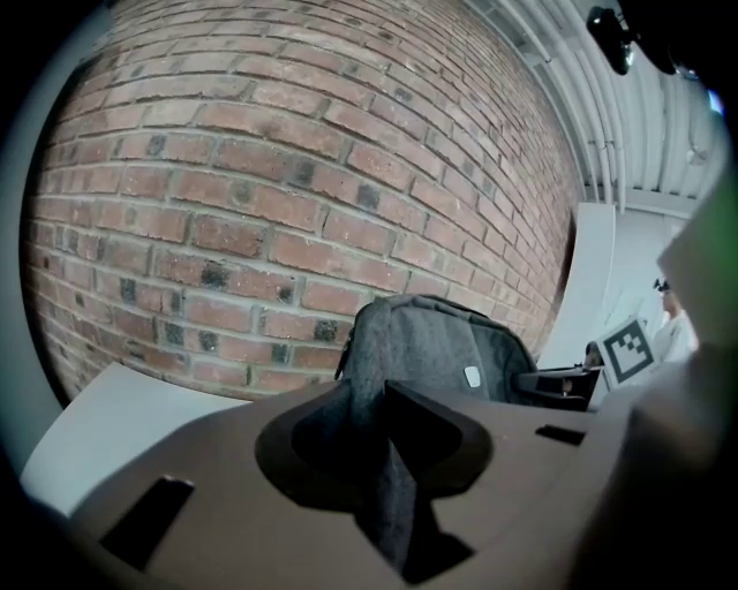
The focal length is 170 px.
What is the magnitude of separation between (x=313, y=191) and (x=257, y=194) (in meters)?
0.079

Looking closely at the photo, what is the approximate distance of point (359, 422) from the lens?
8.6cm

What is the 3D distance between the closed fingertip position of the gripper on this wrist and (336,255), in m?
0.204

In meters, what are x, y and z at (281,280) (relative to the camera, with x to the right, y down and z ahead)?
(-0.131, -0.021, 0.247)

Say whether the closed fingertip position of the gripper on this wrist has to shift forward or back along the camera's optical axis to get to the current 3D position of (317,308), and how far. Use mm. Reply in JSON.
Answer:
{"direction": "forward", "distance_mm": 169}

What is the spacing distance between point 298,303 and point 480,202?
0.458 meters

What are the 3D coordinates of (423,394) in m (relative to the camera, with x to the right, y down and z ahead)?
(0.027, 0.050, 0.077)

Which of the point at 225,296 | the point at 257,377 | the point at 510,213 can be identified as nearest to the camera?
the point at 225,296

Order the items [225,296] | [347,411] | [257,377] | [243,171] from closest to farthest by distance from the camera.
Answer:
1. [347,411]
2. [243,171]
3. [225,296]
4. [257,377]

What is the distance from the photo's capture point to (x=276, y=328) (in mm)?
262

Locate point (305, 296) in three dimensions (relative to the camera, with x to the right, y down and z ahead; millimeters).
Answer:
(-101, 3, 266)

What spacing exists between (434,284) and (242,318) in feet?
1.192

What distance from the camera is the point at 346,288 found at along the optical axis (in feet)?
0.946

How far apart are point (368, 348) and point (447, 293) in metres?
0.335

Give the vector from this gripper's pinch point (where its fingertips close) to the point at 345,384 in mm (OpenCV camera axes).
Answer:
(-21, -2, -17)

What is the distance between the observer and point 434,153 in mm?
275

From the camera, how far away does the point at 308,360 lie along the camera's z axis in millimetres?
298

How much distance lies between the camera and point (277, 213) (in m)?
0.218

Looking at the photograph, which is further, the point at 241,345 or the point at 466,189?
the point at 466,189

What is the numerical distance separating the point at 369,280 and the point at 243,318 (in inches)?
8.49

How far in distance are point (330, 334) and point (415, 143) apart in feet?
1.270

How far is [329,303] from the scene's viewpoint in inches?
11.19

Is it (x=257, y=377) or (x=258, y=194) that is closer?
(x=258, y=194)

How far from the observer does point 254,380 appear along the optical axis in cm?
26.8

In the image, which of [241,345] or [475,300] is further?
[475,300]

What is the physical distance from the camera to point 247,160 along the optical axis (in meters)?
0.179

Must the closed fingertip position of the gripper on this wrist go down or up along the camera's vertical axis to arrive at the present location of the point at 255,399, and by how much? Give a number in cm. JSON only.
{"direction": "down", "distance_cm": 15.3}
